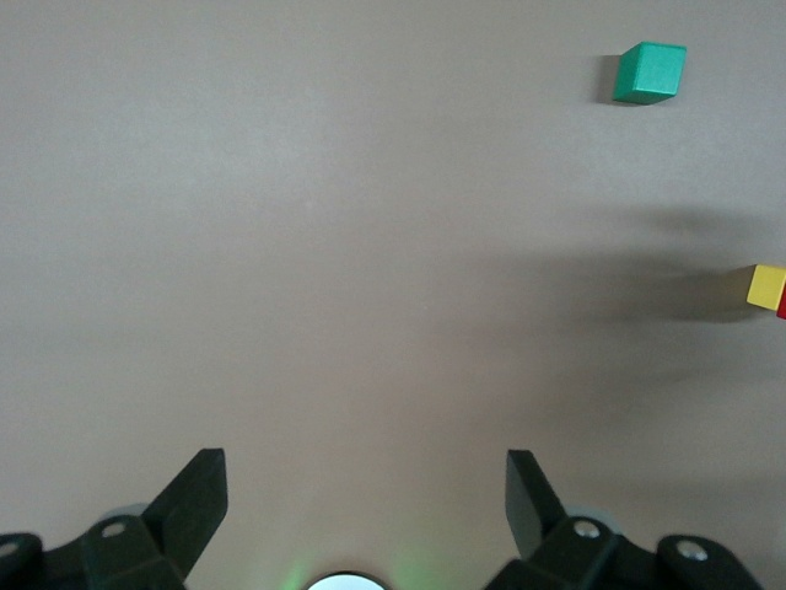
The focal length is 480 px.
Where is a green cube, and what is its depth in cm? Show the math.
Position in the image: (651, 68)
Endpoints: (619, 69), (680, 77)
Size in pixels = sqrt((680 - 619)**2 + (77 - 69)**2) = 62 px
Physical size ~ 6.3 cm
Distance = focal length * physical size / size in pixels = 480 * 6.3 / 62 = 48.8 cm
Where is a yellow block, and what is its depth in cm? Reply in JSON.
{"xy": [768, 283], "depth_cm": 57.8}
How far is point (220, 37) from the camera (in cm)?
54.3
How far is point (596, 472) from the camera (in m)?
0.654
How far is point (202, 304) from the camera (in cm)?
60.8
